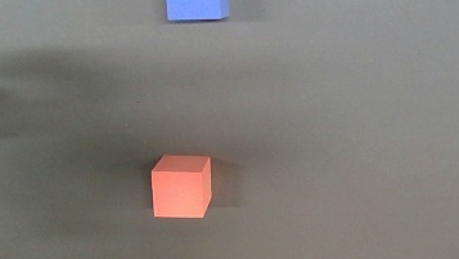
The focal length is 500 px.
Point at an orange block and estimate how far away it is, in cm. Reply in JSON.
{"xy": [181, 178], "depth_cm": 60.0}
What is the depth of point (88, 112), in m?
0.644
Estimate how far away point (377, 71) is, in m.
0.621
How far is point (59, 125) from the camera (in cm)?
64.9
